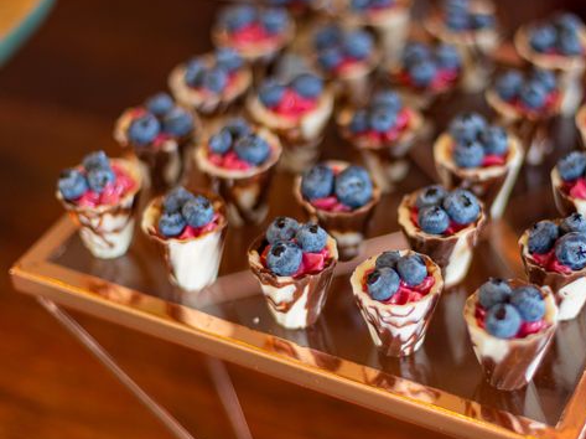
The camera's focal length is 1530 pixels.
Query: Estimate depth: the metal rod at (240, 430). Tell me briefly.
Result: Looks like 691 mm.
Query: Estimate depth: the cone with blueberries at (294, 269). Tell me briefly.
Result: Looks like 592 mm.
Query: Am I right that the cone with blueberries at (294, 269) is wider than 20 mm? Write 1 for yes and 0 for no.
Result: 1
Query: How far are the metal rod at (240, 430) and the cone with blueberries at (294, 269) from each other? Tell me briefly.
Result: Around 127 mm, point to point.
